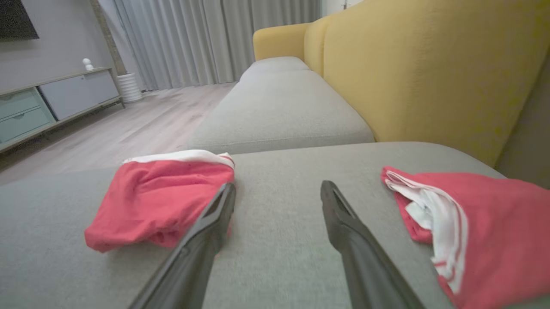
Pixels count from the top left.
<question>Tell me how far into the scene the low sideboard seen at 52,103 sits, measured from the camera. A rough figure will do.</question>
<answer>178 cm.</answer>
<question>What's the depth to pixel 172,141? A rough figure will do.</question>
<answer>154 cm.</answer>
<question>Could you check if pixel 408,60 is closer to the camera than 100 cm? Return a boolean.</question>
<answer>True</answer>
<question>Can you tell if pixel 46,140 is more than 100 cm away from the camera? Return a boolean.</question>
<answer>True</answer>
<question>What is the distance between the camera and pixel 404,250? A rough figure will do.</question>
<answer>21 cm.</answer>
